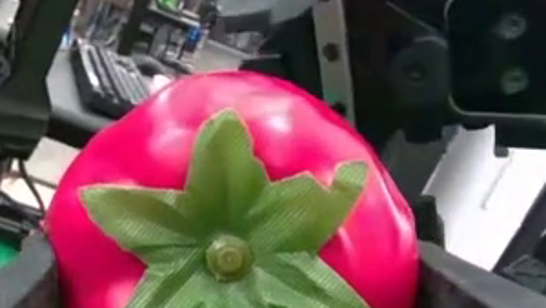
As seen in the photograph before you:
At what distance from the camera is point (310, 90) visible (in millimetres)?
204

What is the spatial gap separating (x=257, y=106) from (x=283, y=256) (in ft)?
0.08

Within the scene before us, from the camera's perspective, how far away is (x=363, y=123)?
0.21 m

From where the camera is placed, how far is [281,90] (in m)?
0.10

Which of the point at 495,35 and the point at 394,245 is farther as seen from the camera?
the point at 495,35

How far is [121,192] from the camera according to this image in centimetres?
9.0

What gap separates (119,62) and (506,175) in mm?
3455

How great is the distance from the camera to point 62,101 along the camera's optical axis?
893mm

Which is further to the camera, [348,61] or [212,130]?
[348,61]

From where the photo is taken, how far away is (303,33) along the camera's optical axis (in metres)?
0.20

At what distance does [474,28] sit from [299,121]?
0.414 ft

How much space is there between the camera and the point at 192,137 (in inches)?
3.68

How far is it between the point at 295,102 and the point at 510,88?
0.12 metres

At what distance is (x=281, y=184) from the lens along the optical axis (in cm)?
9.1

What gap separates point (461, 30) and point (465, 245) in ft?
14.05

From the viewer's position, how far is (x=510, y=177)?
4105 mm

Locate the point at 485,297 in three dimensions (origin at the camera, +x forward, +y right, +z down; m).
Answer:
(0.085, 0.028, 0.020)

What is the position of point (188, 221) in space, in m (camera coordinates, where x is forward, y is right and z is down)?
(0.091, -0.013, 0.010)

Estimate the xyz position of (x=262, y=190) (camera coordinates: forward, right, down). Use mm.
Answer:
(91, -2, 6)

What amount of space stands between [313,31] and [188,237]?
0.398ft

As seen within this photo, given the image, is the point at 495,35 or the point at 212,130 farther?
the point at 495,35
